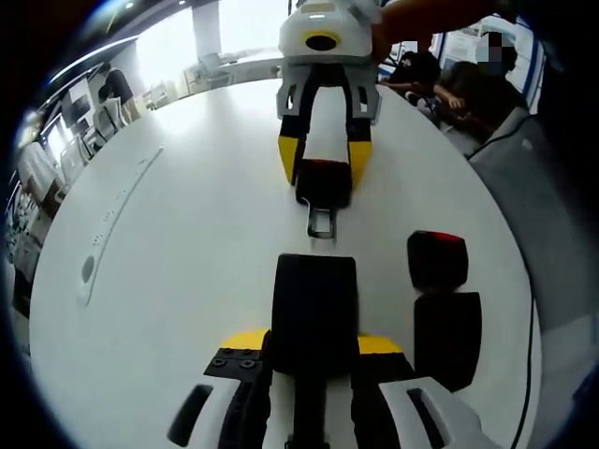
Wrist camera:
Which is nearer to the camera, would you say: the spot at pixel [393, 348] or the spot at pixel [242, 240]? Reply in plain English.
Between the spot at pixel [393, 348] and the spot at pixel [242, 240], the one more in the foreground is the spot at pixel [393, 348].
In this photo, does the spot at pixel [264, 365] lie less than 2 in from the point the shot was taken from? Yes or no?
no
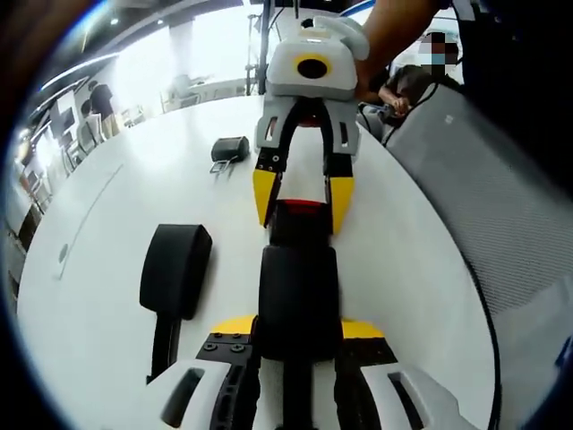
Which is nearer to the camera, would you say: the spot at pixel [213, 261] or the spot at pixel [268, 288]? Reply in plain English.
Between the spot at pixel [213, 261] and the spot at pixel [268, 288], the one more in the foreground is the spot at pixel [268, 288].
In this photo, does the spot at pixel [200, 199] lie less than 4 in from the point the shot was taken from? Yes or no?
no
